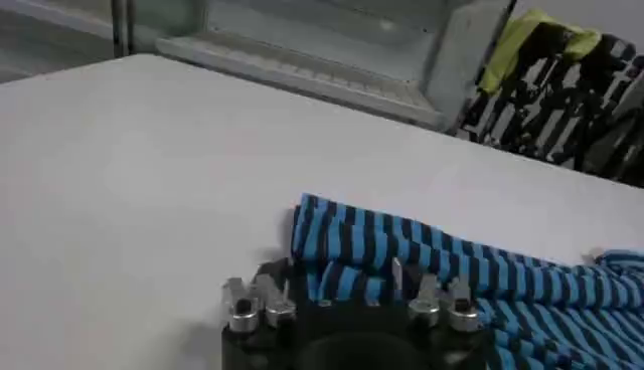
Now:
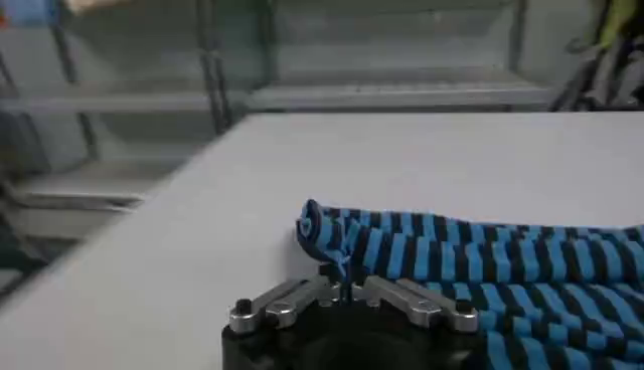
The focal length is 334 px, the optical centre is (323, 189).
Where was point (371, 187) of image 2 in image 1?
[222, 143]
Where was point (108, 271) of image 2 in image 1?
out of view
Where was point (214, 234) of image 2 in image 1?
[28, 146]
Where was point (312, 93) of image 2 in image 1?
[231, 56]
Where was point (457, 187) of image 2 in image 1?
[299, 161]
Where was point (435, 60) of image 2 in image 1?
[359, 62]
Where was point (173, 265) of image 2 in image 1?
out of view
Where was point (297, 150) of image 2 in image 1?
[171, 96]
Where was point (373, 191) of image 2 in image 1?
[221, 147]
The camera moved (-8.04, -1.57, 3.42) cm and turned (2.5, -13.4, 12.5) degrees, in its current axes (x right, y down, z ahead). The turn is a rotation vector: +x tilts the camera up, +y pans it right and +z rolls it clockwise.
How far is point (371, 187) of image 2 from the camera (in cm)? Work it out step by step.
Match in image 1: (222, 143)
Lens distortion: small
Corrected for the turn = (222, 143) rotated by (-2.5, 13.4, -12.5) degrees = (297, 173)
Shift in x = 297 − 371 = -74 px
Pixels from centre = 297 − 323 = -26 px
Depth = (focal length × move right − pixels from centre × move ahead) / shift = (334 × (-8.04) − (-26) × 3.42) / (-74) = (-2685.36 − (-88.92)) / (-74) = -2596.44 / (-74) = 35.1 cm
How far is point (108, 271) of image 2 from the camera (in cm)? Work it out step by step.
Match in image 1: out of view, so can't triangulate
Estimated depth ≈ 25.1 cm
